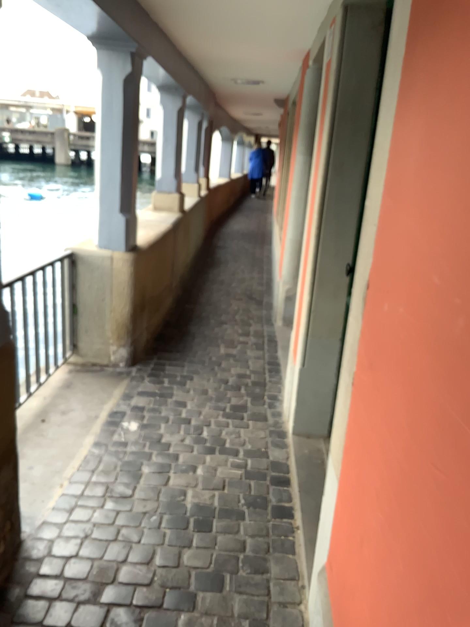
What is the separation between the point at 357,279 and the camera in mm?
1367

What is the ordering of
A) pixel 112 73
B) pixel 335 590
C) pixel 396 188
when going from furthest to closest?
1. pixel 112 73
2. pixel 335 590
3. pixel 396 188

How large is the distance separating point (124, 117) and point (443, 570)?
2.85m

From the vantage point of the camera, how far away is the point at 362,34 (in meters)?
2.12

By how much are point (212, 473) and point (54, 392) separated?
1.17m

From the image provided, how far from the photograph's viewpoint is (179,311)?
4.60 m

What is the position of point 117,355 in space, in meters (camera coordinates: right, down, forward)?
(-0.74, 0.31, 3.36)

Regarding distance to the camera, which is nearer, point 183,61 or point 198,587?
point 198,587

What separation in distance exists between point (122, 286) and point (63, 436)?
1015mm

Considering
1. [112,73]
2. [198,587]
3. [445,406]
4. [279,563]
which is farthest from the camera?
[112,73]

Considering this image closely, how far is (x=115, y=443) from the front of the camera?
2508 millimetres

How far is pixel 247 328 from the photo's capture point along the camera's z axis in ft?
13.8

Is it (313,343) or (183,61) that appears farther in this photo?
(183,61)

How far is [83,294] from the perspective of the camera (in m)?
3.24

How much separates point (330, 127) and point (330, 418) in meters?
1.32

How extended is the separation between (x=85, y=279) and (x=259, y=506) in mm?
1787

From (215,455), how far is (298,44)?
2815mm

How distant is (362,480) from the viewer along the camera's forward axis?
41.9 inches

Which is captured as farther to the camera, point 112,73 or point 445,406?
point 112,73

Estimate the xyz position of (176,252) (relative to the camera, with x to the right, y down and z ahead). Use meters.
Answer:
(-0.52, -0.49, 4.72)

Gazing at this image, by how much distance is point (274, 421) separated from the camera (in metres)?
2.81

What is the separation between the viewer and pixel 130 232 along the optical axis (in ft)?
10.6

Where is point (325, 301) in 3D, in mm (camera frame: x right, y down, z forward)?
(412, -24, 2373)
